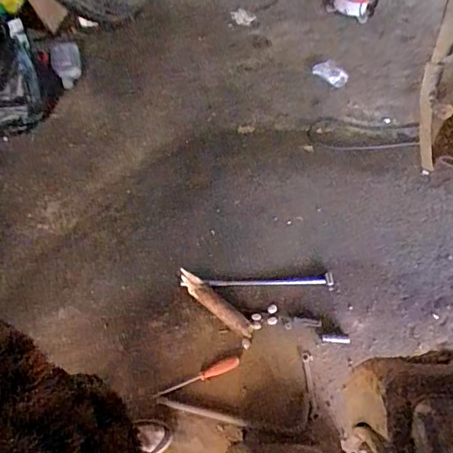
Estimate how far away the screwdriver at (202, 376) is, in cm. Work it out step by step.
Opposite edges: (153, 396), (240, 361)
True size across the line of sight ~ 27.6 cm
Apparent size = sqrt((240 - 153)**2 + (396 - 361)**2) = 94 px
Focal length ~ 460 px
Distance from the camera = focal length * true size / apparent size = 460 * 27.6 / 94 = 135.1 cm
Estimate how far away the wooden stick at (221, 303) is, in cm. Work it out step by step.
Opposite edges: (180, 273), (252, 335)
True size across the line of sight ~ 30.4 cm
Apparent size = sqrt((252 - 180)**2 + (335 - 273)**2) = 95 px
Distance from the camera = focal length * true size / apparent size = 460 * 30.4 / 95 = 147.2 cm
